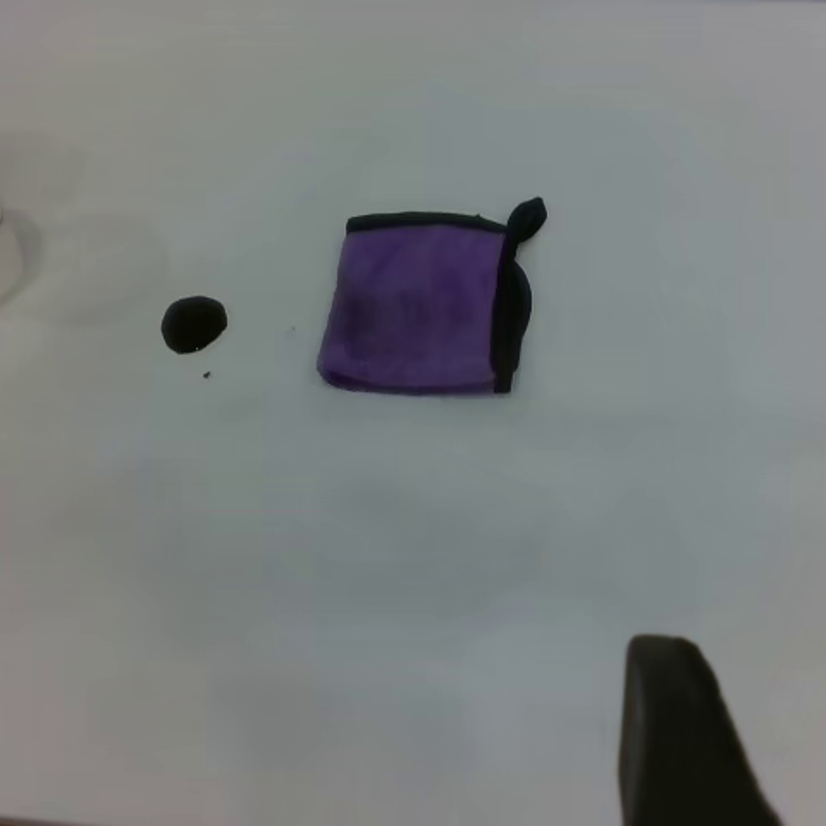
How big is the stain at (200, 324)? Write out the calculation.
Real size: about 3.8 cm
Endpoints: (162, 324), (226, 324)
Size in the image = 226 - 162 = 64 px
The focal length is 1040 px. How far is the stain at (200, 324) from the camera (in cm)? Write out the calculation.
Depth = focal length * real size / size in the image = 1040 * 3.8 / 64 = 61.8 cm
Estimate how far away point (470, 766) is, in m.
0.47
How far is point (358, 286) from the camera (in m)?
0.61
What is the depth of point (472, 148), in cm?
67.4
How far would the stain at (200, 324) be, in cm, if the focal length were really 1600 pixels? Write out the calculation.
Depth = focal length * real size / size in the image = 1600 * 3.8 / 64 = 95.0 cm
